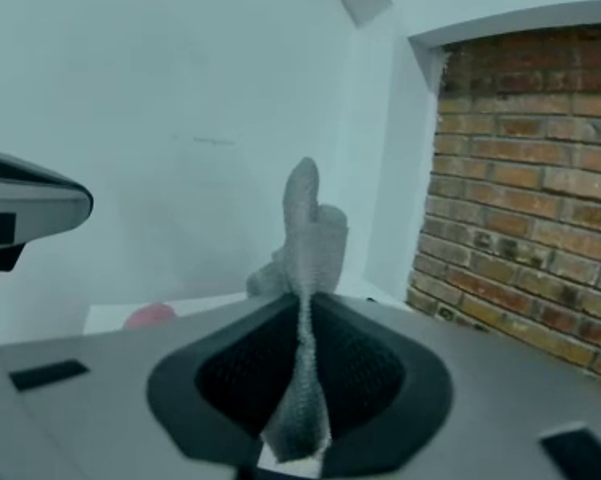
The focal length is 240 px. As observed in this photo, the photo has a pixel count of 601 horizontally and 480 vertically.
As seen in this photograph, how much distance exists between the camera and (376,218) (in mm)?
603

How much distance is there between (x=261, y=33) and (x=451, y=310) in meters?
0.874

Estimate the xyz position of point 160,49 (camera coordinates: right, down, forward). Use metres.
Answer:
(-0.284, -0.354, 0.337)

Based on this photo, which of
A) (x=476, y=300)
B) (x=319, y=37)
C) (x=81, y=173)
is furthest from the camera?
(x=476, y=300)

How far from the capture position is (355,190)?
632mm

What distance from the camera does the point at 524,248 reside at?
455 mm

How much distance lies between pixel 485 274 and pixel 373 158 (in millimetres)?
417

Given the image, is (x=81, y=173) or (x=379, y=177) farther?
(x=379, y=177)

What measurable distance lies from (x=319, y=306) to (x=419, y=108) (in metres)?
0.673

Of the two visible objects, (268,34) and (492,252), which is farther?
(492,252)

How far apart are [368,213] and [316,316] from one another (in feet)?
1.753

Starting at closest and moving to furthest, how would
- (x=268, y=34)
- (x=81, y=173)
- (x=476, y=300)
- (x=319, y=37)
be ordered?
(x=81, y=173) → (x=268, y=34) → (x=319, y=37) → (x=476, y=300)

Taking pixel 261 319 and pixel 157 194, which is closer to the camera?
pixel 261 319

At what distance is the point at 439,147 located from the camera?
1.971 ft

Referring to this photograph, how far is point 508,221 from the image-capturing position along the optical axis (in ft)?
1.575

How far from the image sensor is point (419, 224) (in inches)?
27.12

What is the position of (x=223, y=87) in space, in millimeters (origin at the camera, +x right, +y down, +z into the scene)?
(-170, -315, 433)

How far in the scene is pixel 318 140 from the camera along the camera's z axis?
601 millimetres

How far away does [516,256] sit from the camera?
1.556 ft

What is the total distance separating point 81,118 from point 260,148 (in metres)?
0.380

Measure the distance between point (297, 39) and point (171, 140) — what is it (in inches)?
15.54

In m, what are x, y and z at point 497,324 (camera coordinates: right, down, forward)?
(0.484, 0.241, 0.525)

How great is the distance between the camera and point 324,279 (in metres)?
0.120
